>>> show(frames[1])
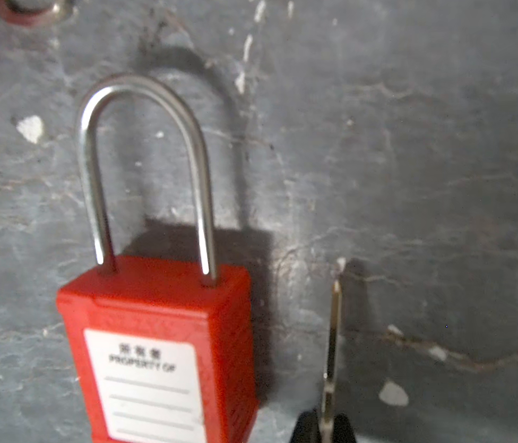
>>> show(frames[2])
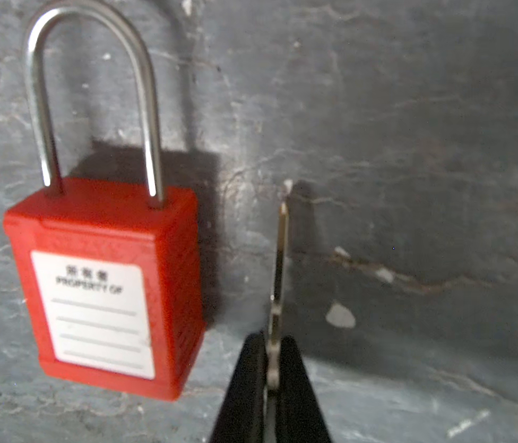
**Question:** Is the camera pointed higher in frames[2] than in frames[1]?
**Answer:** no

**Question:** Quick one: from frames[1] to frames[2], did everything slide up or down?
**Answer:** up

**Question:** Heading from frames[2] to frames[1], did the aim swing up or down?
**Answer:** up

